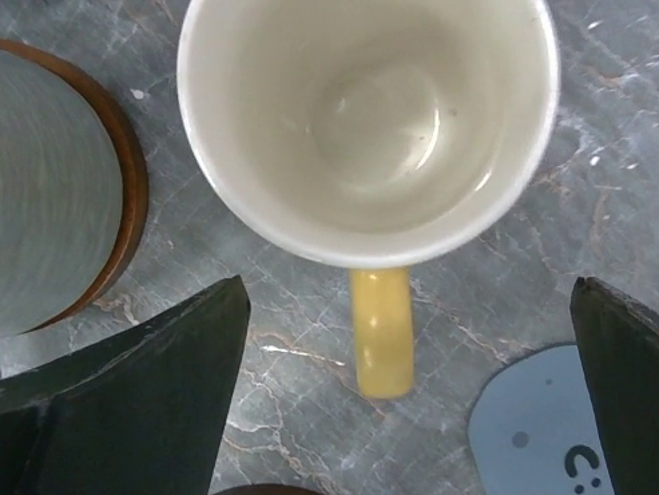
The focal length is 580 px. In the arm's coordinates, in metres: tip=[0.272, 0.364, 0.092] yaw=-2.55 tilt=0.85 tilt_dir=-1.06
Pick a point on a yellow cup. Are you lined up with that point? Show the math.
Yellow cup: at (372, 88)
Spot straight below the gripper: (408, 288)
Error right in the picture ≈ -0.008 m
Error up in the picture ≈ 0.064 m
Picture right, in the arm's axes = (cos(yaw), sin(yaw)) = (cos(-2.55), sin(-2.55)) = (-0.830, -0.558)
Picture up, in the arm's axes = (-sin(yaw), cos(yaw)) = (0.558, -0.830)
Move = error right × picture right + error up × picture up = -0.008 × (-0.830, -0.558) + 0.064 × (0.558, -0.830) = (0.042, -0.049) m
Goal = tip + move = (0.272, 0.364) + (0.042, -0.049) = (0.314, 0.315) m
Distance to move = √(0.042² + (-0.049)²) = 0.065 m
Lined up (within 0.02 m)? 0.065 ≥ 0.02, so no
